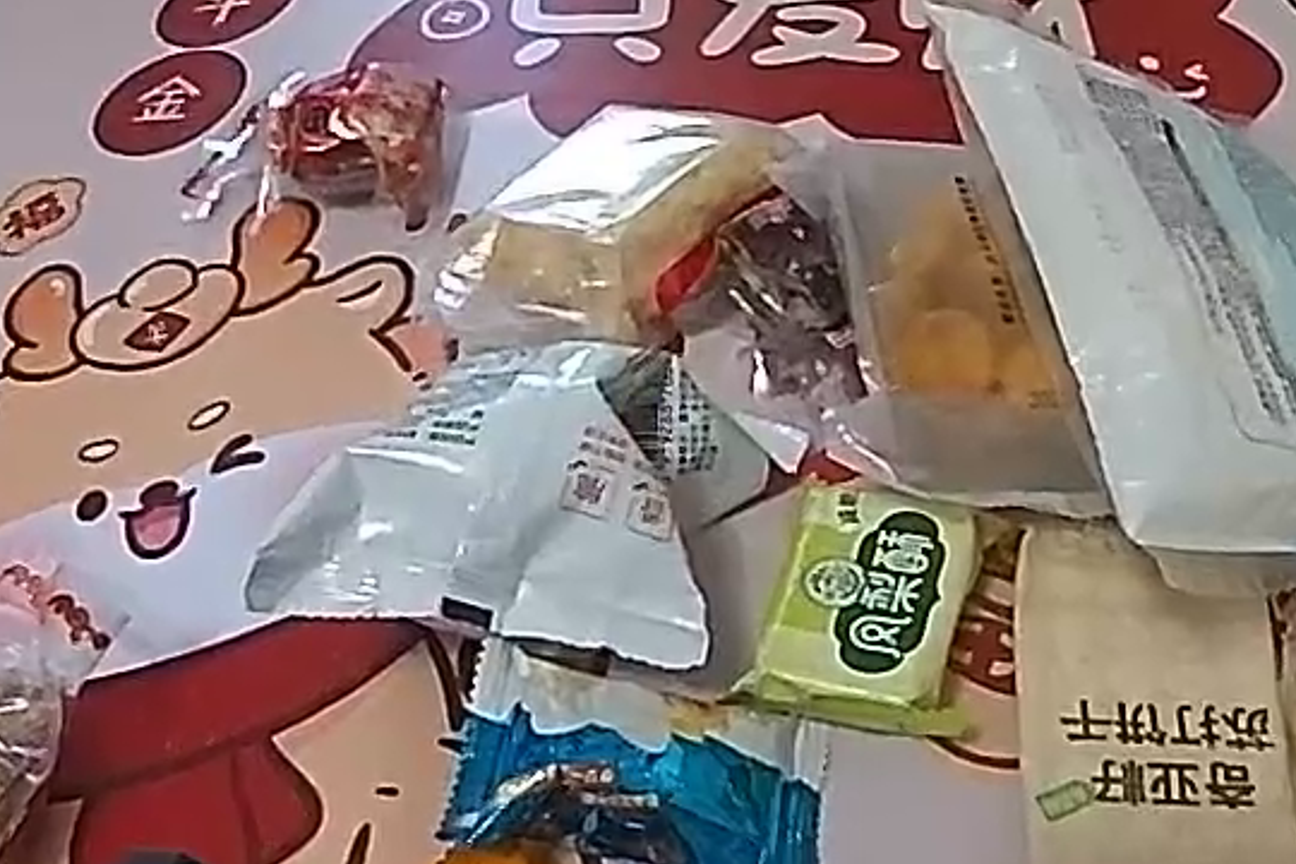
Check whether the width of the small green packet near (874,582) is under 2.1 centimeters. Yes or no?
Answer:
no
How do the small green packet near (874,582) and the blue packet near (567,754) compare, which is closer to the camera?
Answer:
the blue packet
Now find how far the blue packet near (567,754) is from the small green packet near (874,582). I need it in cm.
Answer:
approximately 8.3 centimeters
